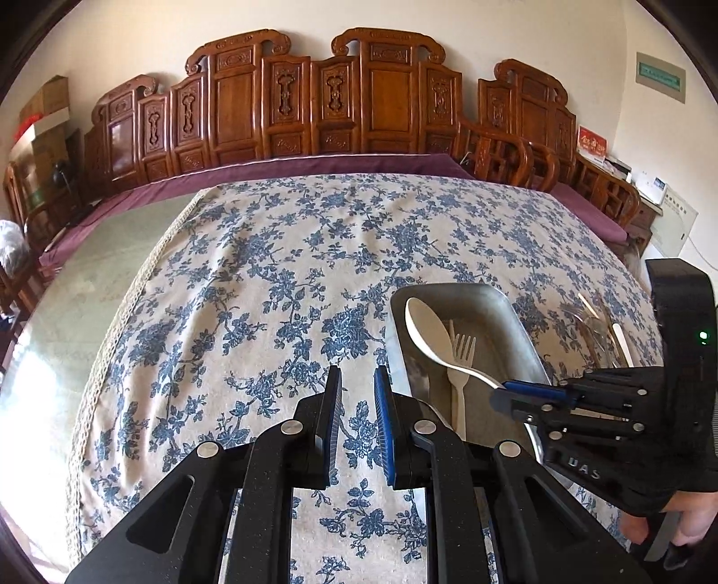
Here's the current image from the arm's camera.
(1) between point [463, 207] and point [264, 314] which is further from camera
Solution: It would be point [463, 207].
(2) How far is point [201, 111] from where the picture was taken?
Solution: About 89 cm.
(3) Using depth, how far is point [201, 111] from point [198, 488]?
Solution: The distance is about 145 cm.
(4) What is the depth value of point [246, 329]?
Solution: Point [246, 329] sits about 28 cm away.
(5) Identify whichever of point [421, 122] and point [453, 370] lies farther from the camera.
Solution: That would be point [421, 122].
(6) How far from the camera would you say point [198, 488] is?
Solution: Its depth is about 5 cm.
